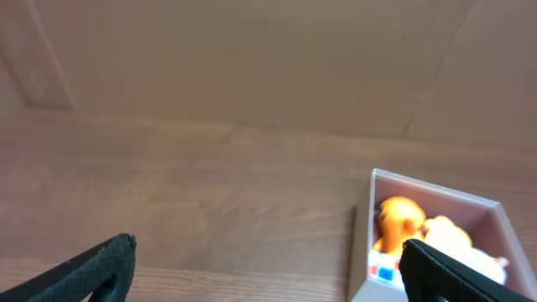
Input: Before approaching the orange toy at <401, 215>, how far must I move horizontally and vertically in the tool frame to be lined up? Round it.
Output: right 8 inches / down 8 inches
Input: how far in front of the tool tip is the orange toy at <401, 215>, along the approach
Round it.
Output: 10 inches
